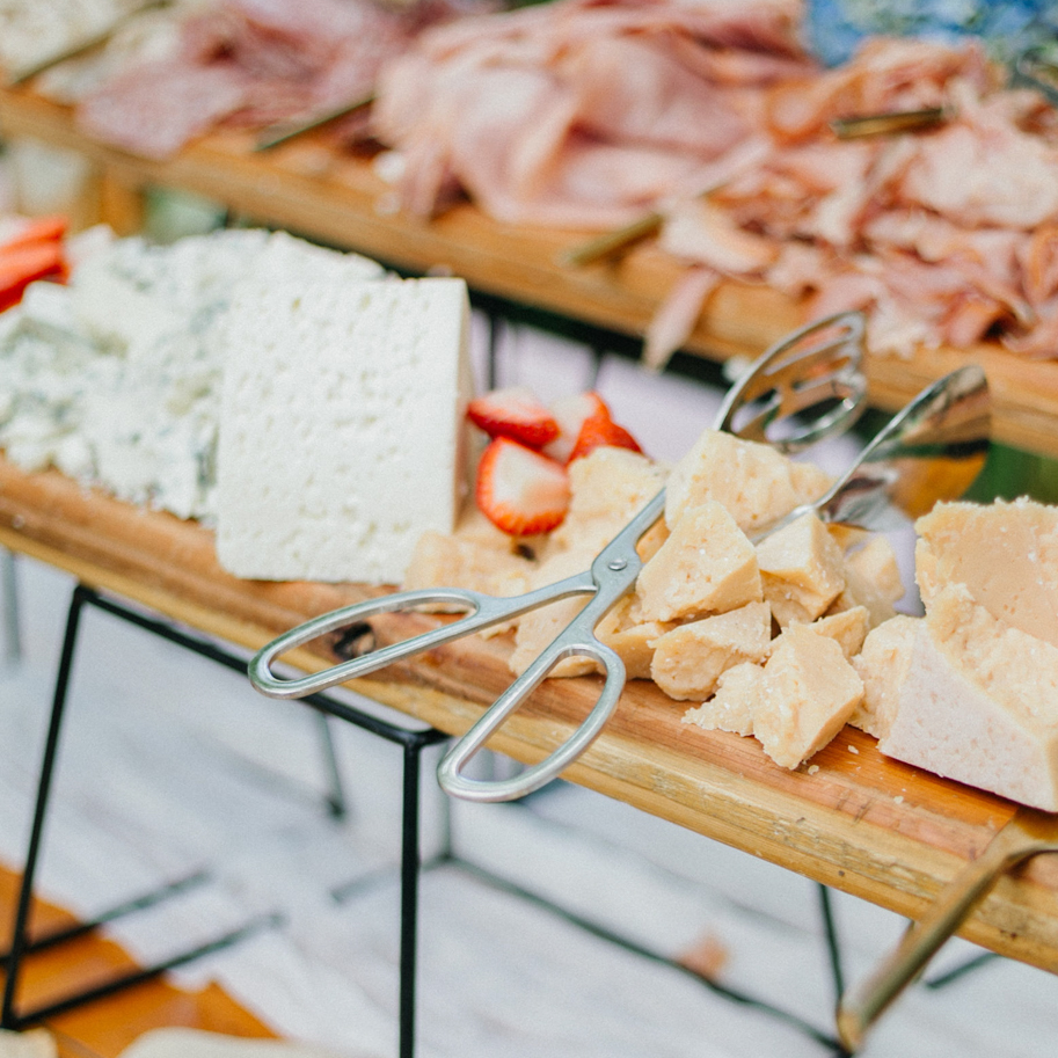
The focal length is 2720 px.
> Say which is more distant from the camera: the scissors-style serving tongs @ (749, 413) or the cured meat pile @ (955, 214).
cured meat pile
